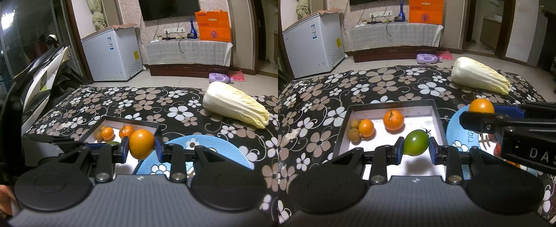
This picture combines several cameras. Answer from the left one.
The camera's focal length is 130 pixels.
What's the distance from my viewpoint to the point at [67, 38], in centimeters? approx. 192.9 centimeters
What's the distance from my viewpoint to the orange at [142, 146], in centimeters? approx. 12.9 centimeters
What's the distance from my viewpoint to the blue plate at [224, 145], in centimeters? approx. 20.3 centimeters
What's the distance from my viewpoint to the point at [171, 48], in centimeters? approx. 155.4 centimeters
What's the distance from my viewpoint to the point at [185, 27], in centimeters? approx. 161.4 centimeters
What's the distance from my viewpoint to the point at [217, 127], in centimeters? approx. 28.3 centimeters
